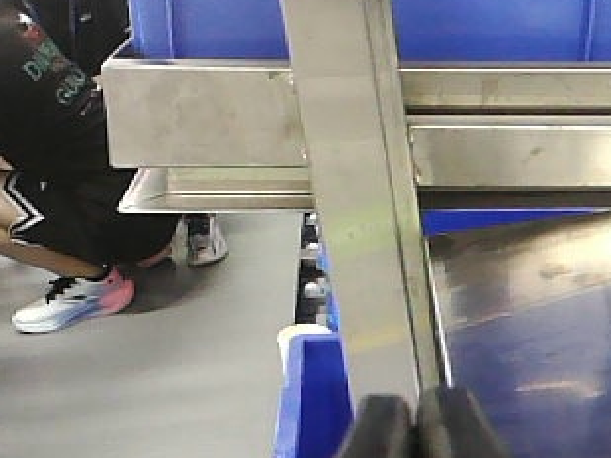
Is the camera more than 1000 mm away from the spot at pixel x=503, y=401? No
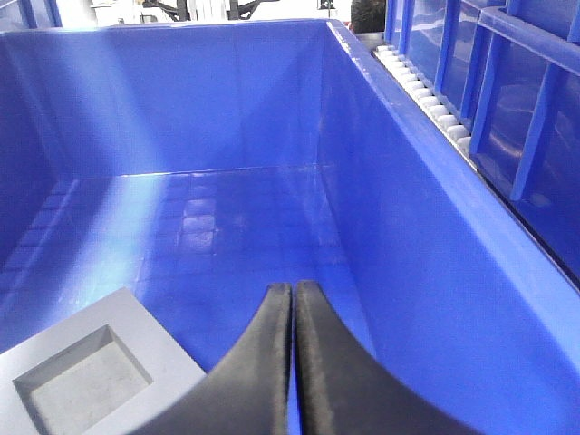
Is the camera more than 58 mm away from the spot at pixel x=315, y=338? Yes
